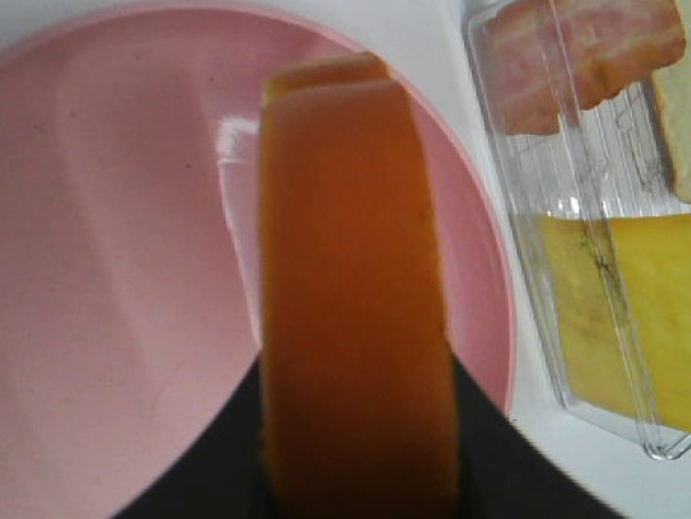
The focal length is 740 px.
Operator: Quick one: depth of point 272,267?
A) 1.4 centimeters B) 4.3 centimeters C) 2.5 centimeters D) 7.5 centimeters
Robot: D)
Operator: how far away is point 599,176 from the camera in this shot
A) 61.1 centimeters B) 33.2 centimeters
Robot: B)
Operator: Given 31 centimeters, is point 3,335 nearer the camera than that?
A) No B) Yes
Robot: B)
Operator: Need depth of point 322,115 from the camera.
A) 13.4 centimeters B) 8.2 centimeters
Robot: B)
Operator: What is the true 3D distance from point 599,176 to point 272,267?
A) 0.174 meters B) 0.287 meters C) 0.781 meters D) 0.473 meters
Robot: B)
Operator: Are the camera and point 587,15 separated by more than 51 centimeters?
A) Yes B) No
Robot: B)
